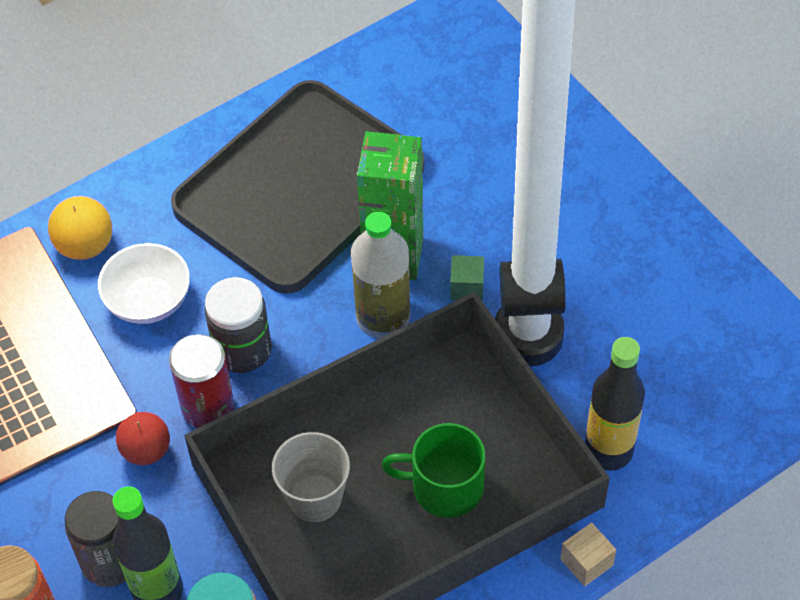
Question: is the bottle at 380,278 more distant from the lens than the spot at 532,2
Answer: Yes

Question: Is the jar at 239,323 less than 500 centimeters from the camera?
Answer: Yes

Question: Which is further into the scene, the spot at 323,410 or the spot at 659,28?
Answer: The spot at 659,28 is more distant.

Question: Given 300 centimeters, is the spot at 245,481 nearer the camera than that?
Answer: Yes

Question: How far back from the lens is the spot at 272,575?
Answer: The depth is 198 centimeters.

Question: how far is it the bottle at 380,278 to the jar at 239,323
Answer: It's about 18 centimeters.

